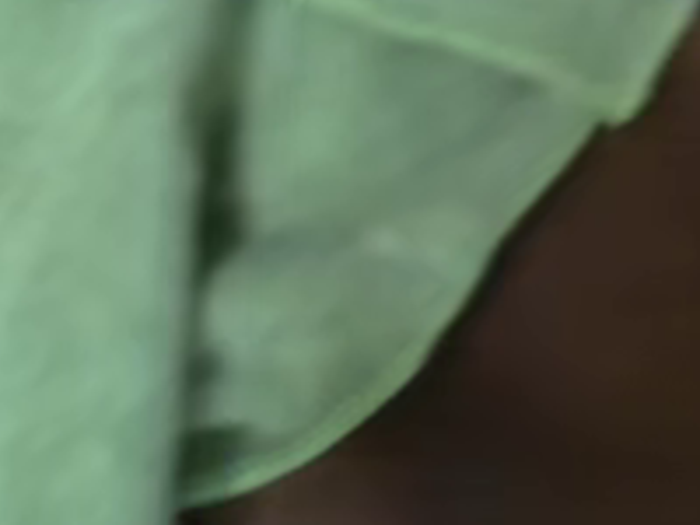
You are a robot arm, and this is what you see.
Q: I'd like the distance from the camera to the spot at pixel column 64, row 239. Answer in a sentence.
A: The estimated depth of the spot at pixel column 64, row 239 from the camera is 215 millimeters.
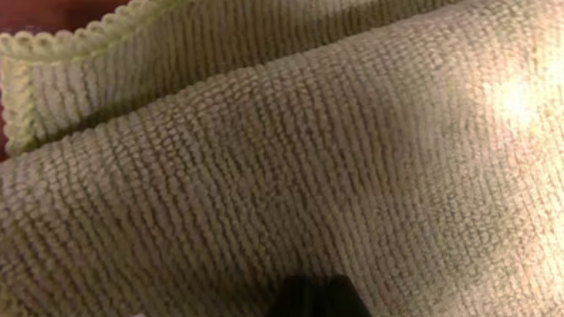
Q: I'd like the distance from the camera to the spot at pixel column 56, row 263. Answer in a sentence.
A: The estimated depth of the spot at pixel column 56, row 263 from the camera is 86 millimeters.
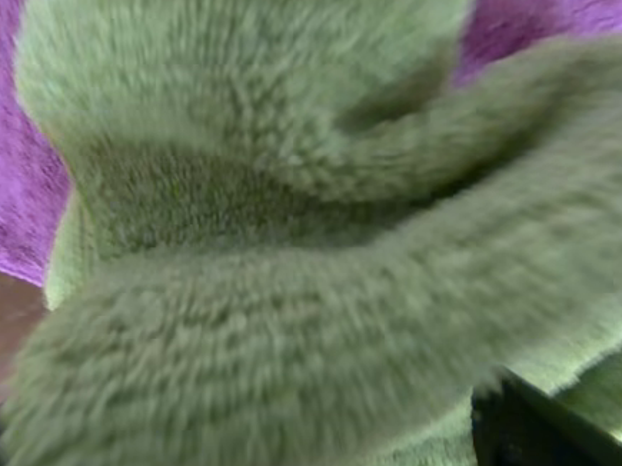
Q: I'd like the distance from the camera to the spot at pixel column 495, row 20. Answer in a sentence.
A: The estimated depth of the spot at pixel column 495, row 20 from the camera is 114 millimeters.
